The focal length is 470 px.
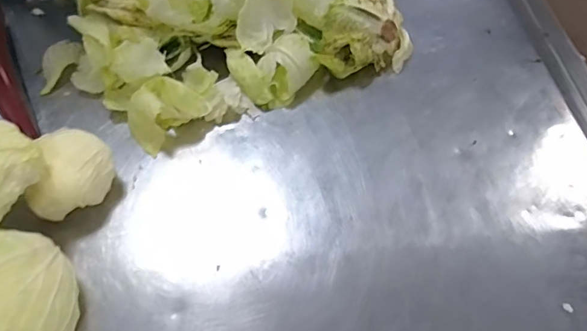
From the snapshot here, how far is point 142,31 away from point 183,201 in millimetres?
309

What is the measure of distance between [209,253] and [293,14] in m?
0.44

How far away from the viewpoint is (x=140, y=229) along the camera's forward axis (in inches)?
25.26

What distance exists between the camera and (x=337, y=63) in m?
0.77

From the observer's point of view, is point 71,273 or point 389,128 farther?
point 389,128

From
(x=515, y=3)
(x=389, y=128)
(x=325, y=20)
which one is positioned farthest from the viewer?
(x=515, y=3)

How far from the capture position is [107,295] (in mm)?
581

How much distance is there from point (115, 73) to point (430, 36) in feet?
1.82

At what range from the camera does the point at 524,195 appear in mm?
675

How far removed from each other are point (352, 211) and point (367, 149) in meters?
0.11

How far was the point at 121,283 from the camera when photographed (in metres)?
0.59

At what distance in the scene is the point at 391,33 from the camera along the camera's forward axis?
2.648ft

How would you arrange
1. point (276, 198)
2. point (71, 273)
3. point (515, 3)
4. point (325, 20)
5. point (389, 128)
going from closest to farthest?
point (71, 273) → point (276, 198) → point (389, 128) → point (325, 20) → point (515, 3)

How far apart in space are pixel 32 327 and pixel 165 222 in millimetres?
210

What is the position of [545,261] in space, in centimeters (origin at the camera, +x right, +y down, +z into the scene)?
(32.7, 12.5, 62.0)

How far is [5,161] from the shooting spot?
1.747ft

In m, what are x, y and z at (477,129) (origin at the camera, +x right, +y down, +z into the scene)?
(0.287, -0.056, 0.742)

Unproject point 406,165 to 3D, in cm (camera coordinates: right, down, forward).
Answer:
(16.9, 0.0, 70.8)

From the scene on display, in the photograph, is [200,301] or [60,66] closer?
[200,301]

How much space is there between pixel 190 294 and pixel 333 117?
0.35 meters

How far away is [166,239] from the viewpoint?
2.071ft

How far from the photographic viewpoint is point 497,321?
57.5 centimetres
